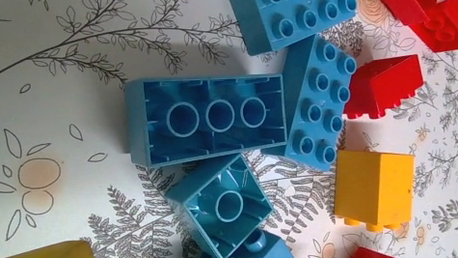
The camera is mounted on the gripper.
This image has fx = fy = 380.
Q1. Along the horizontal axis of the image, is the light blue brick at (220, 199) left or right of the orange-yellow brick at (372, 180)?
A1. left

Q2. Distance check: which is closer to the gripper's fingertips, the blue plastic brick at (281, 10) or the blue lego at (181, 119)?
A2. the blue lego

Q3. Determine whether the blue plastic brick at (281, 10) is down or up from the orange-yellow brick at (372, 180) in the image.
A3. up

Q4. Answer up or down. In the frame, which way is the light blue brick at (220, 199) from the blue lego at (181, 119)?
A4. down

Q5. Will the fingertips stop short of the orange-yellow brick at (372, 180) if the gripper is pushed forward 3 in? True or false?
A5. true

